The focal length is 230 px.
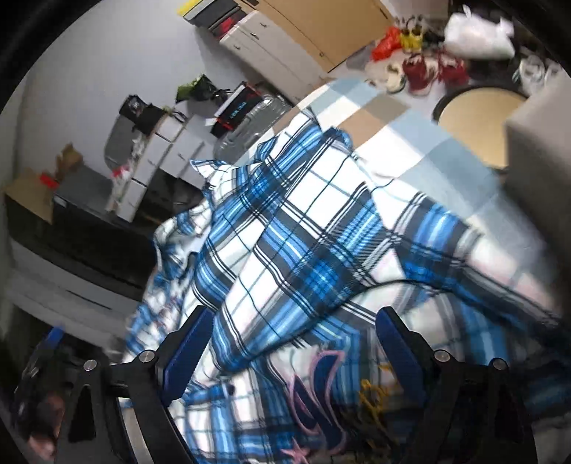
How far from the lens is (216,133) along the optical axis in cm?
117.3

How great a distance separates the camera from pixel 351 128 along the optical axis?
19.2 cm

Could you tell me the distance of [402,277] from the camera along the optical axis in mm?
118

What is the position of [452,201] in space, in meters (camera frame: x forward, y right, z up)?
(0.103, 0.096, 0.019)

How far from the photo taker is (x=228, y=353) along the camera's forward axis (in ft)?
0.561

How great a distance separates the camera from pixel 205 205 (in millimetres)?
432

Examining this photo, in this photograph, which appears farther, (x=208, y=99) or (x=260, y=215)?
(x=208, y=99)

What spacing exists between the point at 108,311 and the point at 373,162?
348.3cm

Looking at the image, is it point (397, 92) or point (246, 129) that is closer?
point (397, 92)

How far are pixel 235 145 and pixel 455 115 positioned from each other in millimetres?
1050

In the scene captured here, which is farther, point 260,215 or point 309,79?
point 309,79

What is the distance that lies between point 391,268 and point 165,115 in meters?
1.585

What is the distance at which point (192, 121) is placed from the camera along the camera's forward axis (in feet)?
4.359

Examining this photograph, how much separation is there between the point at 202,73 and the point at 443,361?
6.207 ft

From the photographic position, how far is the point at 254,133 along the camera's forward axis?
3.557 feet

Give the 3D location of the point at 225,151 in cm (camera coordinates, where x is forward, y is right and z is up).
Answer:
(114.1, -32.7, 43.9)

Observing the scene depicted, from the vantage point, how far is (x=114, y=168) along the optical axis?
156.4 centimetres

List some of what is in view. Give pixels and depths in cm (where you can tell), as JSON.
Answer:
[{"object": "round stool", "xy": [479, 115]}, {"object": "large blue-and-white plaid shirt", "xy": [307, 248]}, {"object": "grey block", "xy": [538, 167]}, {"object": "checked blue-and-tan rug", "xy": [380, 112], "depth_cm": 17.3}, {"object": "wooden door", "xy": [325, 24]}, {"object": "suitcase", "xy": [251, 119], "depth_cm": 103.4}]
